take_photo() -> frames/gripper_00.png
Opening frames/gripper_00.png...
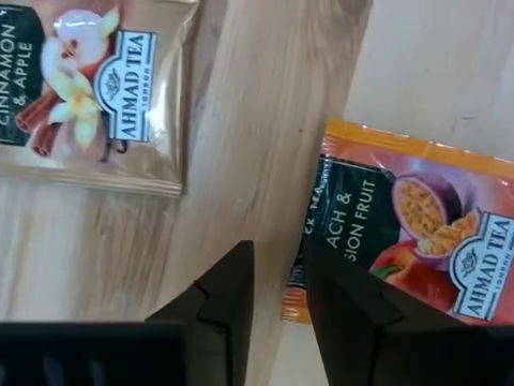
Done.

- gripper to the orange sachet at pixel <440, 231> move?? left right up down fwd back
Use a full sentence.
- The fingertips will meet the orange sachet at pixel <440, 231> after a gripper-frame move of 4.8 centimetres right, 0.9 centimetres up and 0.1 centimetres back.
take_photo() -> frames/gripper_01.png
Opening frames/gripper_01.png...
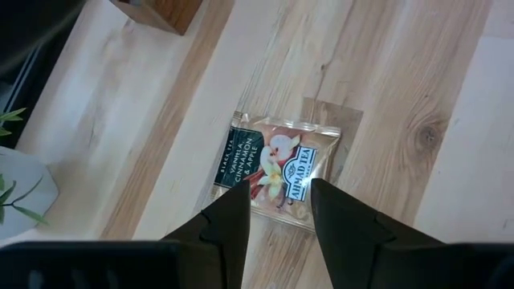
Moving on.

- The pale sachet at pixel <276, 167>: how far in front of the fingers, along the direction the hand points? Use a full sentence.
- The along-axis distance from the fingertips to the pale sachet at pixel <276, 167> works out to 5.5 centimetres.
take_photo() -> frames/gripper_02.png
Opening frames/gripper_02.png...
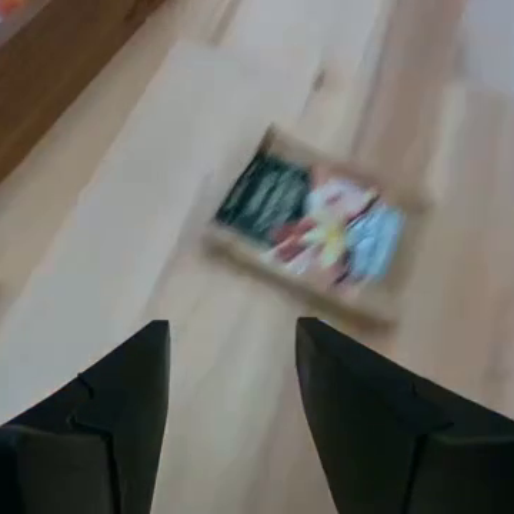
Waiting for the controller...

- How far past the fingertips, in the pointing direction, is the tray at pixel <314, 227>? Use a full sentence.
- Depth-wise, along the approach, the tray at pixel <314, 227> lies in front of the fingers by 8.0 centimetres.
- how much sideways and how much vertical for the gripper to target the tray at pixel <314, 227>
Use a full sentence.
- The gripper is lined up with the tray at pixel <314, 227> once it moves 3.7 centimetres right and 0.5 centimetres up.
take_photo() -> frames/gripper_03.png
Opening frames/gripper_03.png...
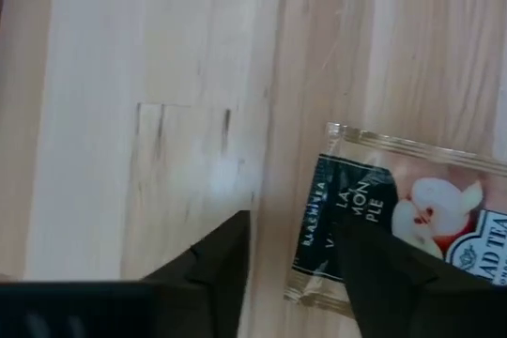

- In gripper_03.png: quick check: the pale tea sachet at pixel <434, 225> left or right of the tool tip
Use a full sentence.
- In the photo, the pale tea sachet at pixel <434, 225> is found to the right of the gripper.
